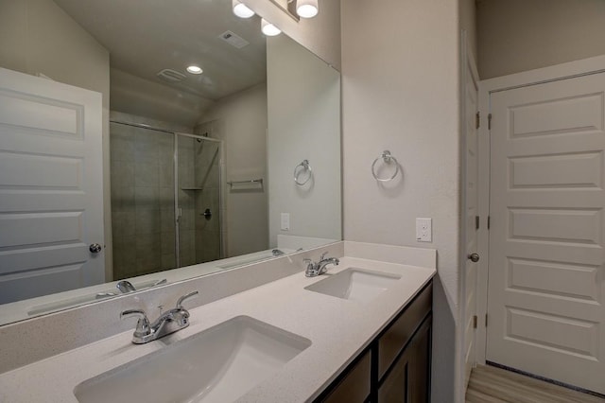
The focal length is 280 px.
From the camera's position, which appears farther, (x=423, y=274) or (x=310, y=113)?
(x=310, y=113)

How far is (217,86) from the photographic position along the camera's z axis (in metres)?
1.21

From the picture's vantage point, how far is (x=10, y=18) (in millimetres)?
674

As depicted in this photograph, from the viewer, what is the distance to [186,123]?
1.10m

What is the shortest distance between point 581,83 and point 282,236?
7.13ft

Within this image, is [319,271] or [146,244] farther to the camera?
[319,271]

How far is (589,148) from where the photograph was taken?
70.7 inches

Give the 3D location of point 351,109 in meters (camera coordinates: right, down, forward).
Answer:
(0.30, -0.57, 1.75)

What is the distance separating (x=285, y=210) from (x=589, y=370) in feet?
7.31

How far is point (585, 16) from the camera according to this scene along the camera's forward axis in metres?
1.83

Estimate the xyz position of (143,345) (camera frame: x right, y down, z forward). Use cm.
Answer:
(-43, 38, 75)

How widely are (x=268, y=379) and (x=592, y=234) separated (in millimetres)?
2281

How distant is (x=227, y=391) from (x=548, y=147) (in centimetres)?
238

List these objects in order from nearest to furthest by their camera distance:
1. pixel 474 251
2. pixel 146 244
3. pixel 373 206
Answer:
1. pixel 146 244
2. pixel 373 206
3. pixel 474 251

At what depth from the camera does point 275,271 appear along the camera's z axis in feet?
4.39

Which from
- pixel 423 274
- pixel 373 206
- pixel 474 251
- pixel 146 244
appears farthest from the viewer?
pixel 474 251

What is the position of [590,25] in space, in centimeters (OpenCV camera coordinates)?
(187, -114, 182)

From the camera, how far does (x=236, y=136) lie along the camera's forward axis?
1.29 metres

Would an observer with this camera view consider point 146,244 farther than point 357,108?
No

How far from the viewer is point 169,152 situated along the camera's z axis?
1039mm

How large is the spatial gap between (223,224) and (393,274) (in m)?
0.88

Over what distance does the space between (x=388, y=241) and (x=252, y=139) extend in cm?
94

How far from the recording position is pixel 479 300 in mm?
2154
